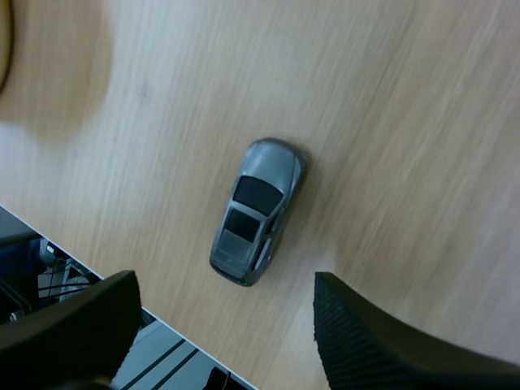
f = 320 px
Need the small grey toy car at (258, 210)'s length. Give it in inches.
Around 2.6 inches.

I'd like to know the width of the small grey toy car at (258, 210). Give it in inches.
Around 1.0 inches.

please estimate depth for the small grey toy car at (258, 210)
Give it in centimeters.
Around 13.2 centimeters.

